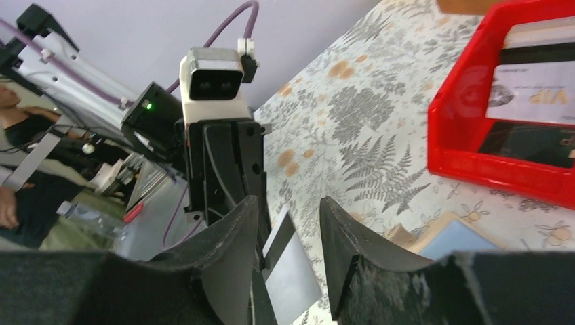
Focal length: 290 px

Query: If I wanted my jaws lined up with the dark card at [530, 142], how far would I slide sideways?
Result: Should be 22.6 cm to the right.
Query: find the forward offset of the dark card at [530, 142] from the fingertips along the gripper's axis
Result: Estimated 11.0 cm.
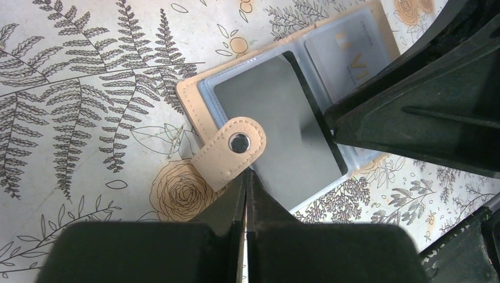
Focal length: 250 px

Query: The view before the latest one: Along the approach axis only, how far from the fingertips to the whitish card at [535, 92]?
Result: About 15.2 cm along the axis.
